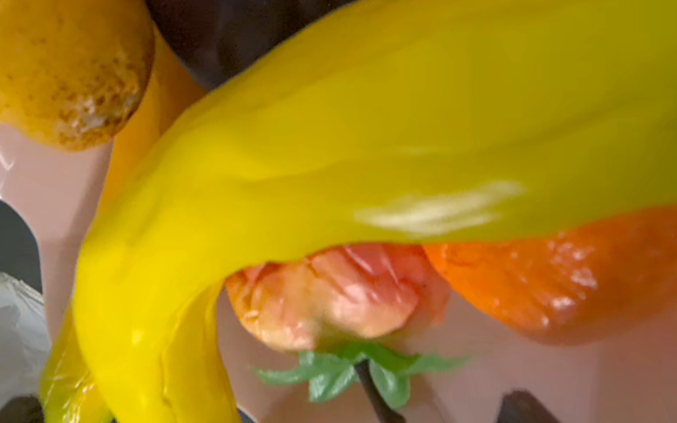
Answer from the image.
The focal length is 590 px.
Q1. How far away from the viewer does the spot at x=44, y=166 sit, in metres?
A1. Approximately 0.181 m

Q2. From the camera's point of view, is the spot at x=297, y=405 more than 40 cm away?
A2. Nope

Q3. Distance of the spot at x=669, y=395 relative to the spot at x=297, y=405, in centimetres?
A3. Approximately 8.6 cm

